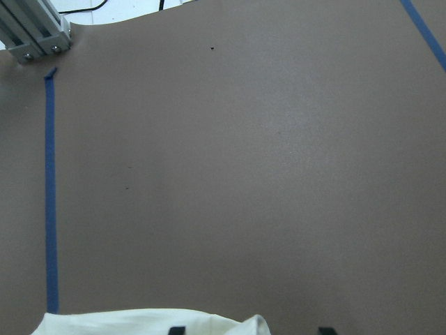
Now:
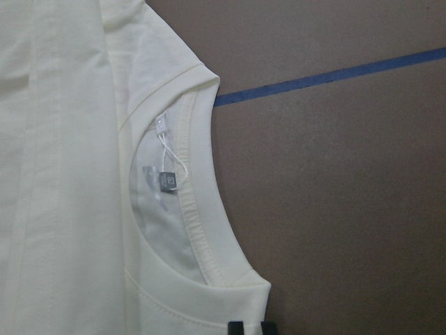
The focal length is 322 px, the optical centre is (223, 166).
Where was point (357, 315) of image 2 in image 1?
out of view
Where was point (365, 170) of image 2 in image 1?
out of view
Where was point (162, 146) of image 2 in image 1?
out of view
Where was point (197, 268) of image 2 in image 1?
out of view
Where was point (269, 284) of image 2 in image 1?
out of view
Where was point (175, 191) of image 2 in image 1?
out of view
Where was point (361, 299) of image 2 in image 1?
out of view
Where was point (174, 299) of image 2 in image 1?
out of view
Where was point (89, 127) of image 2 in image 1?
out of view
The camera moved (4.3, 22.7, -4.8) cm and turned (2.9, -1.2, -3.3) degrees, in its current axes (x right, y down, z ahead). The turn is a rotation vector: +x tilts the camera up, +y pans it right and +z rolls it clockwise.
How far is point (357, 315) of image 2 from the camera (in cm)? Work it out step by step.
Match in image 1: out of view, so can't triangulate
Depth by eye: about 18.0 cm
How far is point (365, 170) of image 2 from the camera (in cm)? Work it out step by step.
Match in image 1: out of view, so can't triangulate
Depth by eye: about 21.9 cm
